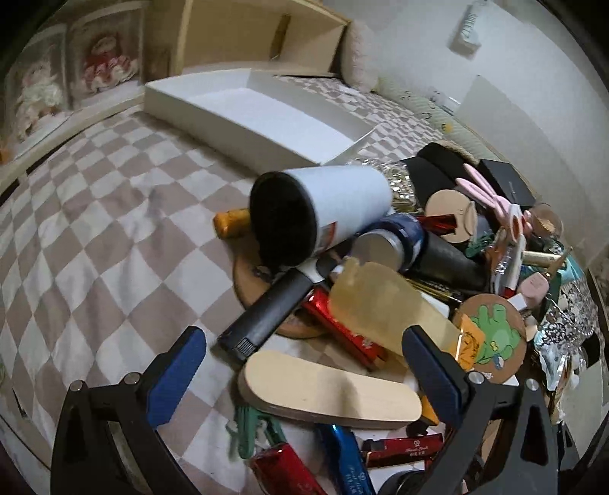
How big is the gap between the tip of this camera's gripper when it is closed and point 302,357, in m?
0.034

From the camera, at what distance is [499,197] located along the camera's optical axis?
236 millimetres

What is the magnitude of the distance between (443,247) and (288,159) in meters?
0.174

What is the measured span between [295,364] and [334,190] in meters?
0.112

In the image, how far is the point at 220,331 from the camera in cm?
13.4

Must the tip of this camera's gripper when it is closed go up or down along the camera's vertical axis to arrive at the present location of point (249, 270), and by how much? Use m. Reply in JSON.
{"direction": "up", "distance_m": 0.028}

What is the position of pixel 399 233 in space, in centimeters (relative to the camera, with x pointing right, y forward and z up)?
(7.6, 17.3, 2.2)

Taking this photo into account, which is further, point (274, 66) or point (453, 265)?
point (274, 66)

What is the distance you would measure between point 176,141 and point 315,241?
0.736 ft

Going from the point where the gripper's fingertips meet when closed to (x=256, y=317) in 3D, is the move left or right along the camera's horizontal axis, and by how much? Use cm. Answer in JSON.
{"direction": "left", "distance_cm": 2.7}

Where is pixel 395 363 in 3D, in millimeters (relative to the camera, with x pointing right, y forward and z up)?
(76, 167, -84)

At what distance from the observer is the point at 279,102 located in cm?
39.9

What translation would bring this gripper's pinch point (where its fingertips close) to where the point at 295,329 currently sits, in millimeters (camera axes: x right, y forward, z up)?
(-4, 21, -11)

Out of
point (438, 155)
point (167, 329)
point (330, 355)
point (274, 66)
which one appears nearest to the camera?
point (167, 329)

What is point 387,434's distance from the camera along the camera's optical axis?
4.94 inches

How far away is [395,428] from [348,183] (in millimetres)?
187

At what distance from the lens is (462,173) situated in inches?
10.82

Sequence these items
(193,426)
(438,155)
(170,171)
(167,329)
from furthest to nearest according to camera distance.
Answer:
(438,155) → (170,171) → (167,329) → (193,426)

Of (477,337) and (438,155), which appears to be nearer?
(477,337)

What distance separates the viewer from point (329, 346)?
0.157m

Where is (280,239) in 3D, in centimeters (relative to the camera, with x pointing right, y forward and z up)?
(-1.6, 16.8, 1.6)

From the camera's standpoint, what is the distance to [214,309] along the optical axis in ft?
0.461

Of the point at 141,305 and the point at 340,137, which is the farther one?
the point at 340,137

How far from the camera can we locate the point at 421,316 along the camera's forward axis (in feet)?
0.426

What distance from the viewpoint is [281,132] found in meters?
0.323

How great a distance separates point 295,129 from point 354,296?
0.323 meters

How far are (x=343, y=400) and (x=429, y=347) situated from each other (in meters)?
0.061
